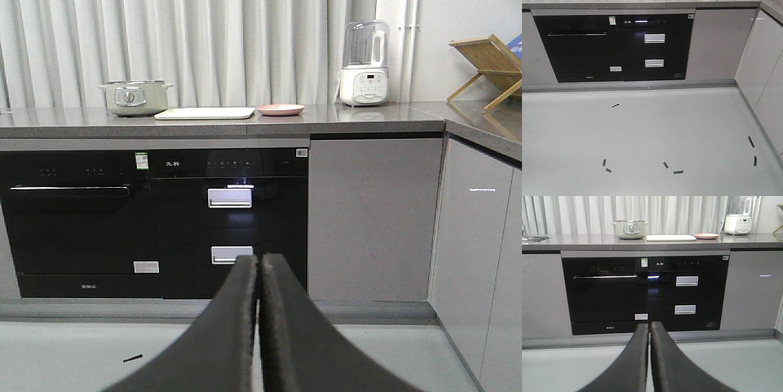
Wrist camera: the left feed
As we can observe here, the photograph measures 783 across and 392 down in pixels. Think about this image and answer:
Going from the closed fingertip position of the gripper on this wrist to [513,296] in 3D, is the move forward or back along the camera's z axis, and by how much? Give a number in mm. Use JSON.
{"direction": "forward", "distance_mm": 891}

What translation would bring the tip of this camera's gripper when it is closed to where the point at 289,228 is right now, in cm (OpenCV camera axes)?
(11.3, 14.3, 144.4)

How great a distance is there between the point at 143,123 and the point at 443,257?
119.6 centimetres

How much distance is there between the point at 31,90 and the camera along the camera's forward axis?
2.141 metres

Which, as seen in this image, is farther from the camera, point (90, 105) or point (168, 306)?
point (90, 105)

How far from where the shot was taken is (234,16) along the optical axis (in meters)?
1.919

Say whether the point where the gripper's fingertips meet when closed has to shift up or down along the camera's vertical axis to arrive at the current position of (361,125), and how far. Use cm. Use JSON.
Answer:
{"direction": "up", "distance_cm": 23.8}

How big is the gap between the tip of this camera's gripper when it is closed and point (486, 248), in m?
1.215

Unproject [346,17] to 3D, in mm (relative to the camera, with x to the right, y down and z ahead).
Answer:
(402, -779, 1891)

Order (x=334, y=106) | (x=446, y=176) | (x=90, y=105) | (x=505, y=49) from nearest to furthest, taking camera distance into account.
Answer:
(x=446, y=176) < (x=505, y=49) < (x=334, y=106) < (x=90, y=105)

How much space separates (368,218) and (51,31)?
1783 millimetres

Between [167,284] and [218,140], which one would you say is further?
[167,284]

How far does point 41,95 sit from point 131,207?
1.006m

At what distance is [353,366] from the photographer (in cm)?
6.6

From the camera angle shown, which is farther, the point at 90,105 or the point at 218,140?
the point at 90,105

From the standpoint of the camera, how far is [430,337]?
1.583 meters

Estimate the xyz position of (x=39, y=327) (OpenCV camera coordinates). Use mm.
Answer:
(-929, 598, 1710)

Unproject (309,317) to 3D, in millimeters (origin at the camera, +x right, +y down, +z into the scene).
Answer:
(10, 27, 83)

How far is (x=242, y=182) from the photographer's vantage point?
4.972ft

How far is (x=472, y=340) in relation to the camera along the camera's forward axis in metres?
1.247

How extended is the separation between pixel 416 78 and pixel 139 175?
4.512 feet

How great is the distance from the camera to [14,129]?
1.484 meters

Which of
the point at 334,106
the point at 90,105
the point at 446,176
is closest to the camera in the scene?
the point at 446,176

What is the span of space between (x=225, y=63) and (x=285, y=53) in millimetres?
299

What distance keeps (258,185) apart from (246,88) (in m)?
0.717

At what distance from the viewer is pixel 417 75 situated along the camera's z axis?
1.964 m

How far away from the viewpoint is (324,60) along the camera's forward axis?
77.46 inches
